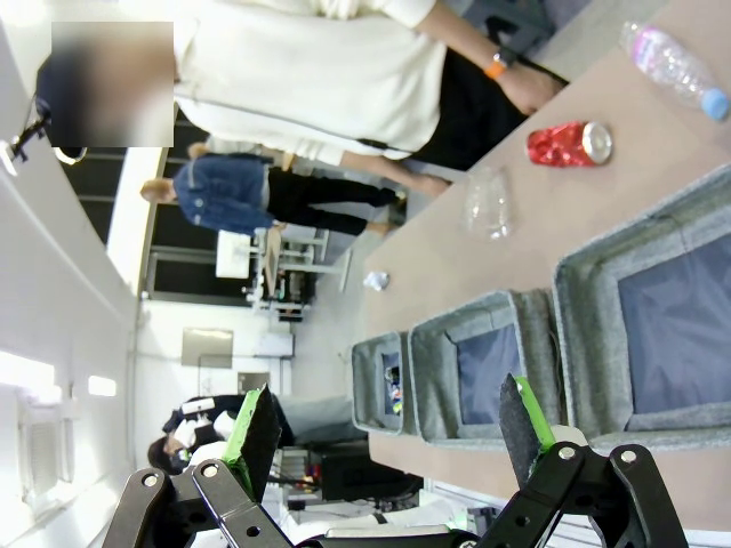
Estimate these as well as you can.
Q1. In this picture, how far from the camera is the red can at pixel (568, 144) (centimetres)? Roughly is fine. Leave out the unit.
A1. 48

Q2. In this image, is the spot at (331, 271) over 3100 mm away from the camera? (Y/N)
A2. Y

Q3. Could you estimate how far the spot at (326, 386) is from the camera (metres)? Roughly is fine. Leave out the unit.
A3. 4.37

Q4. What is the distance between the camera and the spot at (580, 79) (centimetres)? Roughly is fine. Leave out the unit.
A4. 49

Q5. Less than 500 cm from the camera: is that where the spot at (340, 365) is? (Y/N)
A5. Y

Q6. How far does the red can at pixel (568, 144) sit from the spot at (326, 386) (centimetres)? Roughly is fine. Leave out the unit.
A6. 416

